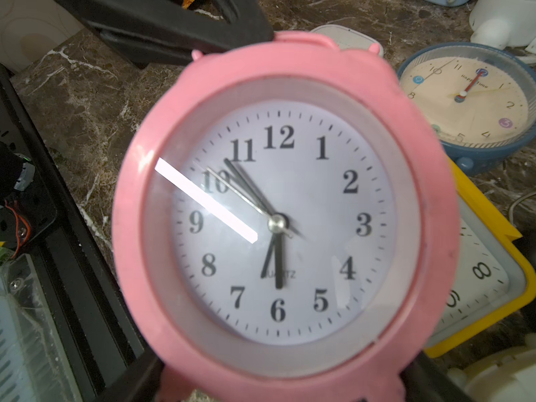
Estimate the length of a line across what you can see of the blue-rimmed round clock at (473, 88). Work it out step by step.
Physical size ≈ 12.1 cm
Edge pixels: (443, 44), (516, 150)
Apparent size = √((516 − 443)² + (150 − 44)²) = 129 px
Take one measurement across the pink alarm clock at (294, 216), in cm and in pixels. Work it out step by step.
Physical size ≈ 10.2 cm
Edge pixels: (113, 216), (459, 216)
Apparent size = 459 − 113 = 346 px
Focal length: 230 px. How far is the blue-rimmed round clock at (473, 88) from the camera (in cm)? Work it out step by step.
Depth = focal length × physical size ÷ apparent size = 230 × 12.1 ÷ 129 = 21.6 cm
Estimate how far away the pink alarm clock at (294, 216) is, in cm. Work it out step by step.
Depth = focal length × physical size ÷ apparent size = 230 × 10.2 ÷ 346 = 6.8 cm
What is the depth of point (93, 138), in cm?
30.4
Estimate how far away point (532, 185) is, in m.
0.200
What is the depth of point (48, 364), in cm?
19.7
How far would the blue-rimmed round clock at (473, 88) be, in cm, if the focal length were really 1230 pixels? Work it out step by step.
Depth = focal length × physical size ÷ apparent size = 1230 × 12.1 ÷ 129 = 115.4 cm
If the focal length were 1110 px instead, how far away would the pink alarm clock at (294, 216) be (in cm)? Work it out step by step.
Depth = focal length × physical size ÷ apparent size = 1110 × 10.2 ÷ 346 = 32.7 cm
